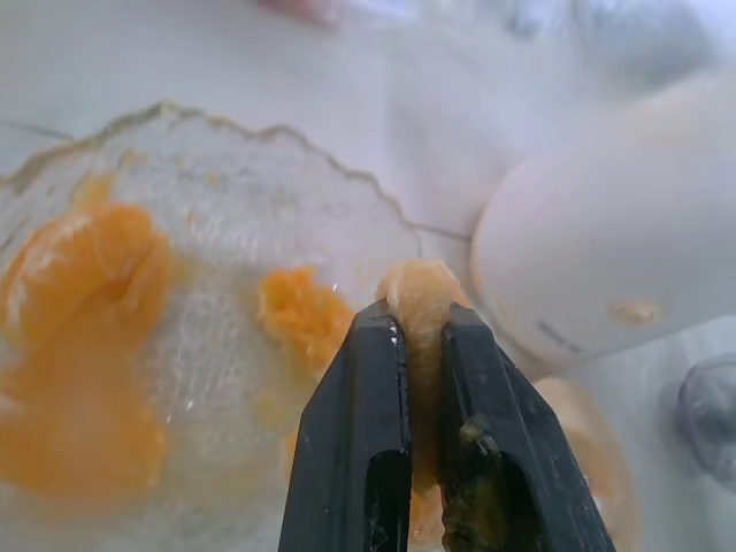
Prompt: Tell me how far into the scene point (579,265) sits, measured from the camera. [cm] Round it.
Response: Estimated at 24 cm.

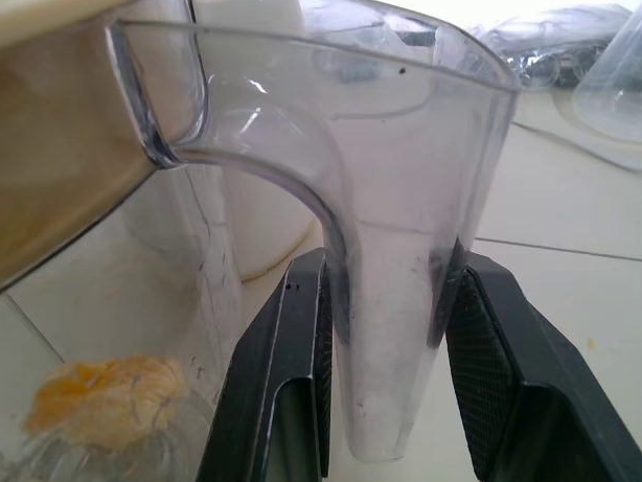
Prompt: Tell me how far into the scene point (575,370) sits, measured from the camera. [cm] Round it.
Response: Estimated at 6 cm.

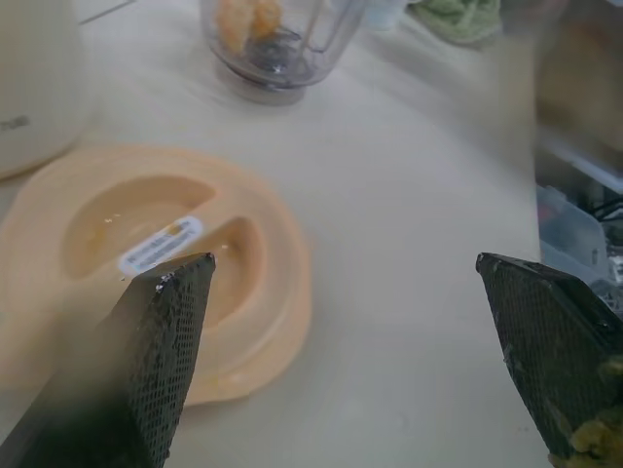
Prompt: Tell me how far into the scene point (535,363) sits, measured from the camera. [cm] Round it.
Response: Estimated at 7 cm.

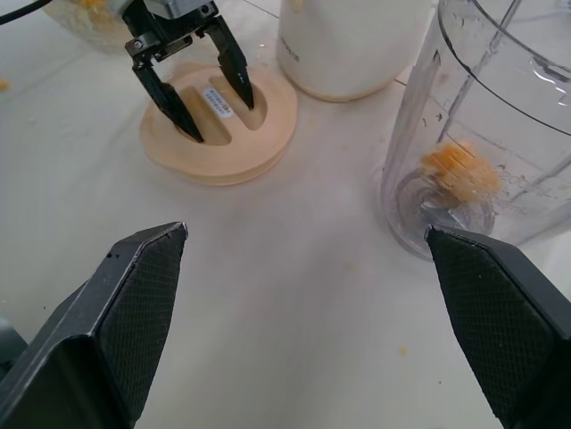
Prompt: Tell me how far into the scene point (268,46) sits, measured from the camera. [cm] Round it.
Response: Estimated at 36 cm.

